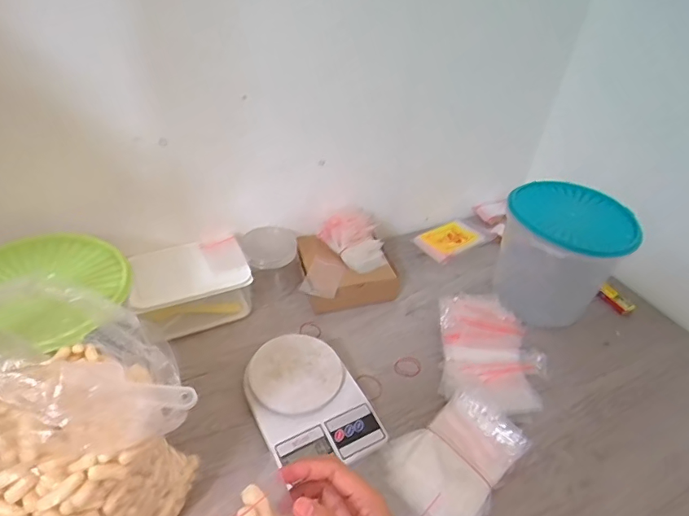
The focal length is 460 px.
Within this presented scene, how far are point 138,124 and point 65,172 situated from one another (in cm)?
12.9

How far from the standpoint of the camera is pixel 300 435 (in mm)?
604

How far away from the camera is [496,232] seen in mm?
1001

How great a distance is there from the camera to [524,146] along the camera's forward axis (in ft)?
3.990

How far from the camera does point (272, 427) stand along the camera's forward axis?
0.613 meters

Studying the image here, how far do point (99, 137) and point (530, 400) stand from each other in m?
0.722

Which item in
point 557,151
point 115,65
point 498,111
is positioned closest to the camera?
point 115,65

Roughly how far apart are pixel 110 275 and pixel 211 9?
1.191 ft

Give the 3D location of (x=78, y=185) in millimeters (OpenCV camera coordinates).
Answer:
(-380, -103, 657)

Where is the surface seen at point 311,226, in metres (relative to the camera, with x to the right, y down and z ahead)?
(-0.064, -0.061, 0.897)

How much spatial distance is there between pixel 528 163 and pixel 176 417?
3.668 feet

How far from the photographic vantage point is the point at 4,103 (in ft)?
1.944

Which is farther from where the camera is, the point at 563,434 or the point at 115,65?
the point at 563,434

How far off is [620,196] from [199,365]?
838 millimetres

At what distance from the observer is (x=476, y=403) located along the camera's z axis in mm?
649

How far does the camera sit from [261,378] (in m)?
0.658

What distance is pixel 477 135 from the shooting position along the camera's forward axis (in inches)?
55.29

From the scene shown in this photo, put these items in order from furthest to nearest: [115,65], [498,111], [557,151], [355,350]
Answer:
[498,111]
[557,151]
[355,350]
[115,65]

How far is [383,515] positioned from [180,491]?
0.327 metres

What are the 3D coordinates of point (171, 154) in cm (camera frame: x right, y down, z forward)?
(-25.7, -15.4, 68.3)

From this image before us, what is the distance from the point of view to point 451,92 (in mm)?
1406

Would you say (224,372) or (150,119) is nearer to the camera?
(150,119)

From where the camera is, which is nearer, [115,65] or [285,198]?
[115,65]
